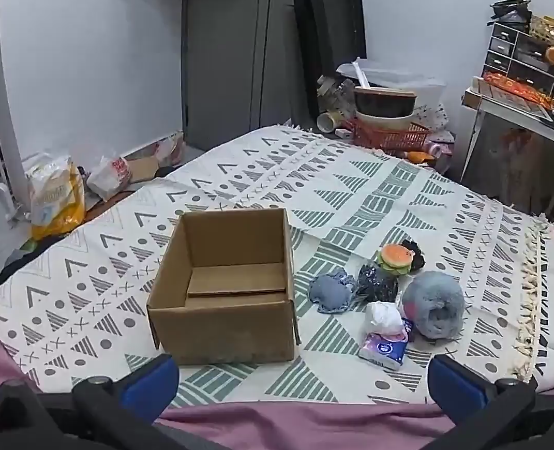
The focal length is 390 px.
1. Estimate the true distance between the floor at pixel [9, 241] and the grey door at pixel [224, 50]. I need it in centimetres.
122.9
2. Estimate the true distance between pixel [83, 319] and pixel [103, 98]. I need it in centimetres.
129.8
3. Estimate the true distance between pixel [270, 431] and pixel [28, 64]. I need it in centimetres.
145.3
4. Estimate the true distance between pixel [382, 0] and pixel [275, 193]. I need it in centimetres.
89.3
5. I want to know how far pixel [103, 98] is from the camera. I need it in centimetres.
148.3
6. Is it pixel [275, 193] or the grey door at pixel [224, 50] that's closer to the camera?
pixel [275, 193]
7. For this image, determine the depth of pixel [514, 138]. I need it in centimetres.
98.9
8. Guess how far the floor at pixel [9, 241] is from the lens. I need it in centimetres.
126.8
